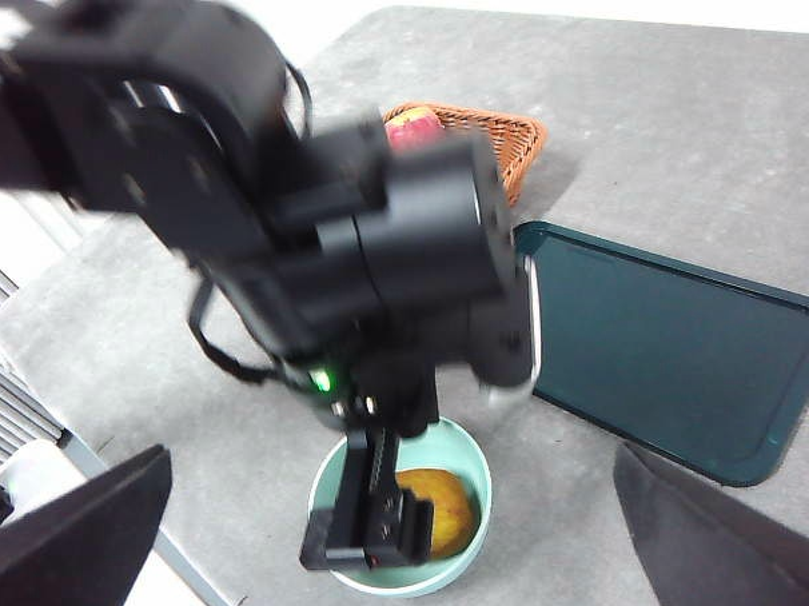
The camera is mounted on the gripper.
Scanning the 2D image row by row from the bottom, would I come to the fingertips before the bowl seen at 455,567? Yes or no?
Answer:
No.
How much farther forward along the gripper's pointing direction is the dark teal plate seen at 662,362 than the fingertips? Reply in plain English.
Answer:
Approx. 298 millimeters.
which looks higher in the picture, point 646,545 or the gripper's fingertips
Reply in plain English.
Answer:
In the picture, the gripper's fingertips appear higher than point 646,545.
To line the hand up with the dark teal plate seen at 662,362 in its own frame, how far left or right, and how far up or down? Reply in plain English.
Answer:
The sideways and vertical offset from the gripper's axis to the dark teal plate seen at 662,362 is 198 millimeters right and 119 millimeters down.
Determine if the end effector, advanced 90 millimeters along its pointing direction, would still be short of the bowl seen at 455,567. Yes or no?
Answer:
yes
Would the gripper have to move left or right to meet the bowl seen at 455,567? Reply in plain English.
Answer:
Hmm, right.
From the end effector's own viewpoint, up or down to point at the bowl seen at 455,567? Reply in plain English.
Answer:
Head down to aim at the bowl seen at 455,567.
